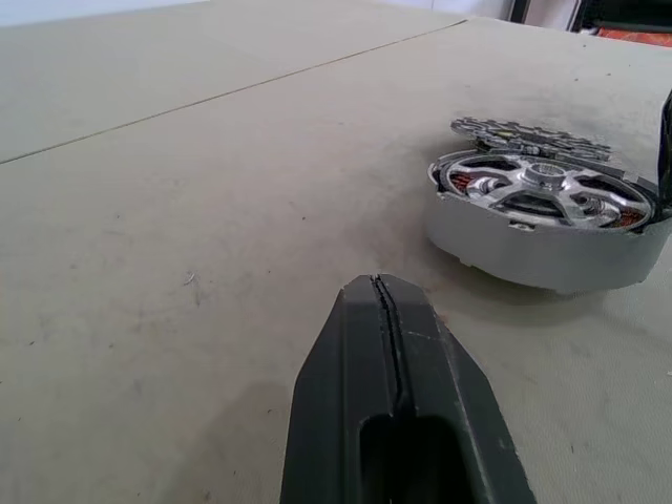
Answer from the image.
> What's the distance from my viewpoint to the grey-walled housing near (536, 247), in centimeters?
13.3 centimeters.
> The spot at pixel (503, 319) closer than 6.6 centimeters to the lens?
No.
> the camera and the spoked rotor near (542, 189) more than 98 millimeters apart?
Yes.
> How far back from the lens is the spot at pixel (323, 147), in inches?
9.2 inches.
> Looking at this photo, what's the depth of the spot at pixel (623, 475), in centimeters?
9.5 centimeters.
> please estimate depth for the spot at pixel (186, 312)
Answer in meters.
0.135 meters.
